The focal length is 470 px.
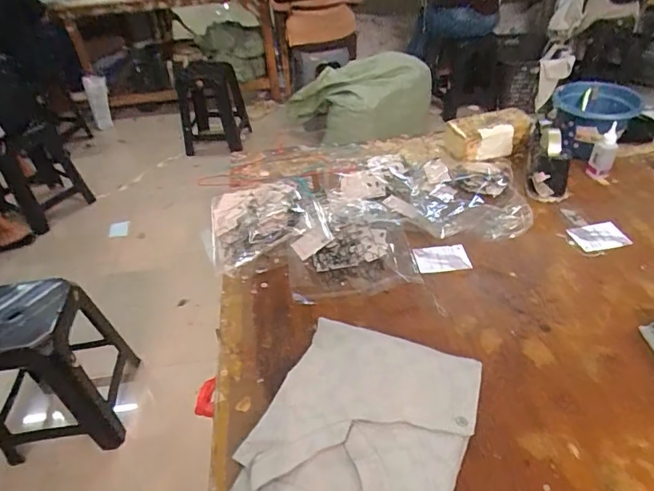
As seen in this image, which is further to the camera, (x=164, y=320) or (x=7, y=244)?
(x=7, y=244)

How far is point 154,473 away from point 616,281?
129.3 centimetres

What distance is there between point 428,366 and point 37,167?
226.0 centimetres

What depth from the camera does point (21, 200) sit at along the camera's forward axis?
7.152 ft

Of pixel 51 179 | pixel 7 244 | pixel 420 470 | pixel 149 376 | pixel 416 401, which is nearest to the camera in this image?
pixel 420 470

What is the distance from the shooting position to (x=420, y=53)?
8.932 feet

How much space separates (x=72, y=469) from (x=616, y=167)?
5.422 feet

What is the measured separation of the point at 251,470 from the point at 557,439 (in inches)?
16.12

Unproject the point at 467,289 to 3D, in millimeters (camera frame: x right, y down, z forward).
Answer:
(254, 79, 841)

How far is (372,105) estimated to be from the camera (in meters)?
2.17

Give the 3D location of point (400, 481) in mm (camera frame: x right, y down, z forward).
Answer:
(88, 279, 550)

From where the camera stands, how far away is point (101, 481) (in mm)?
1326

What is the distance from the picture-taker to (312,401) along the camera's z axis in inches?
25.41

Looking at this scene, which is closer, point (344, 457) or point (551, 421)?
point (344, 457)

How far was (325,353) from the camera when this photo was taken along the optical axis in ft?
2.34

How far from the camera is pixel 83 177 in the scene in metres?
2.47

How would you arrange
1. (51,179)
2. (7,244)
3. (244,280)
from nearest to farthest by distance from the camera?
(244,280), (7,244), (51,179)

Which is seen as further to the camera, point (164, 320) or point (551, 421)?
point (164, 320)

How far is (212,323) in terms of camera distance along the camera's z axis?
163.5 centimetres

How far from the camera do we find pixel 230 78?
8.584ft

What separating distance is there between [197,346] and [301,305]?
3.045 feet

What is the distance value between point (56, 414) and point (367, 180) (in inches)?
55.23

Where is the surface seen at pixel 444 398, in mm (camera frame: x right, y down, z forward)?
(157, 205, 623)
